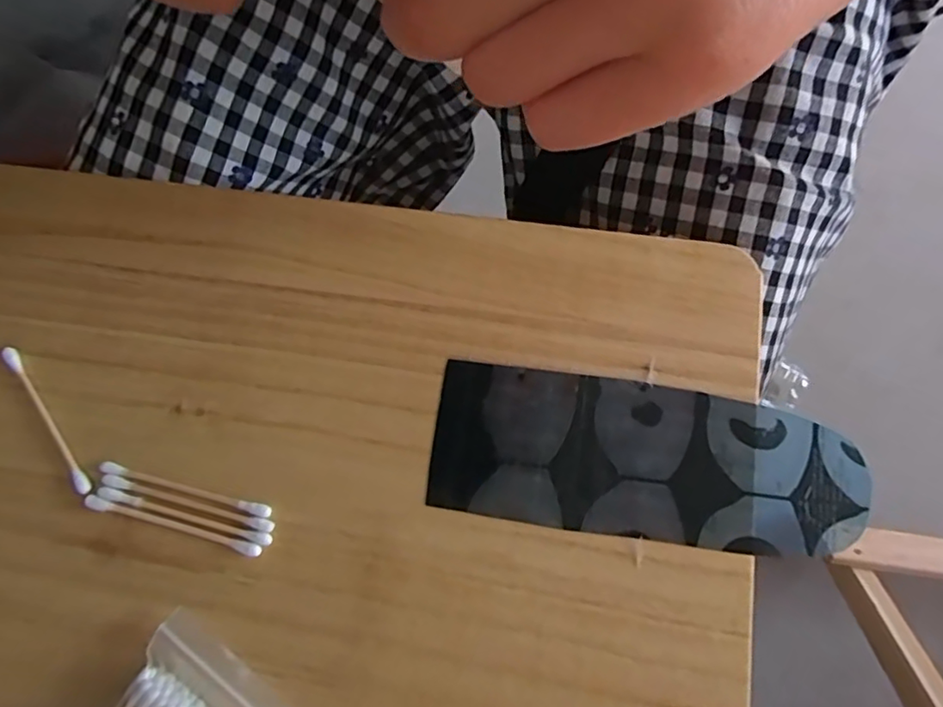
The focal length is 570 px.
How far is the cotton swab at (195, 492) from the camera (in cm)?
22.5
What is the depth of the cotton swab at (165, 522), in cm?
22.2
